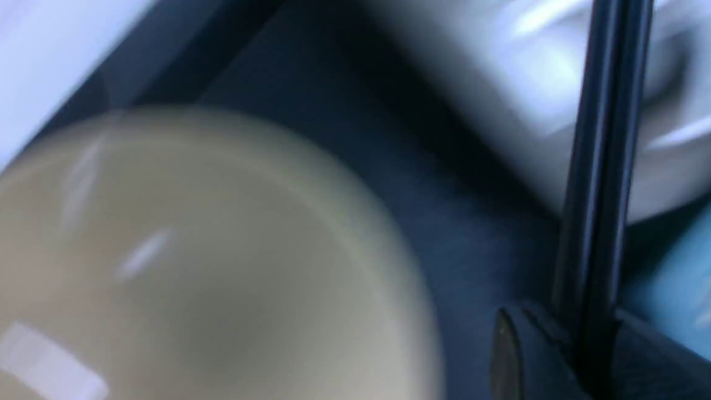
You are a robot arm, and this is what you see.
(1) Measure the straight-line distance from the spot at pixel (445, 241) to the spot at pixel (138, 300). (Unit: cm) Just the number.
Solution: 15.9
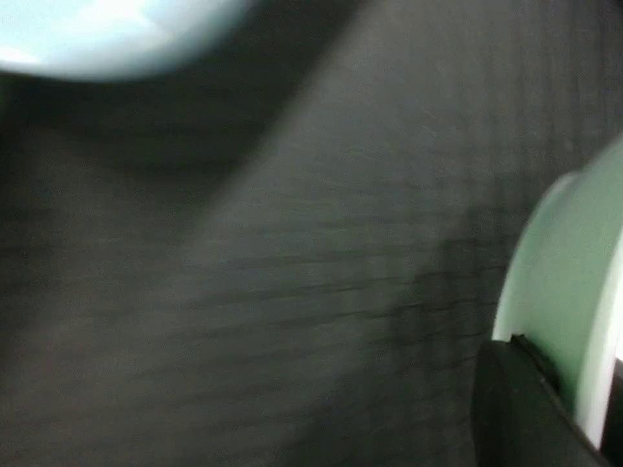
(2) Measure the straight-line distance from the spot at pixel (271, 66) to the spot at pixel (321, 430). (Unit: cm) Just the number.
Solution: 12.7
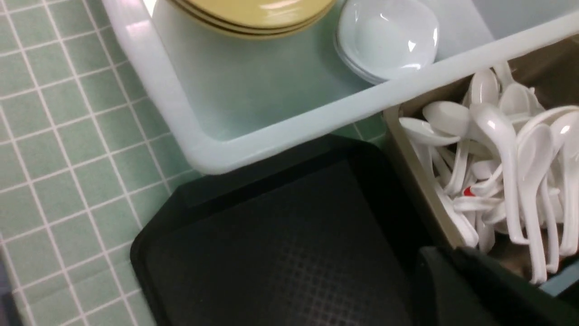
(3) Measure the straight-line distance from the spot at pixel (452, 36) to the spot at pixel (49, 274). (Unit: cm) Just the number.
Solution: 56.0
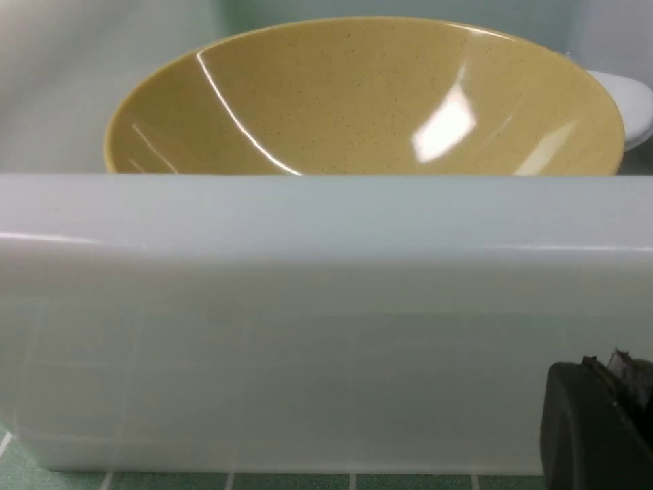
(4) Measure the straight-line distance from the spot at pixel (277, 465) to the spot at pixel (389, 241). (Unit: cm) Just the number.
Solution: 14.7
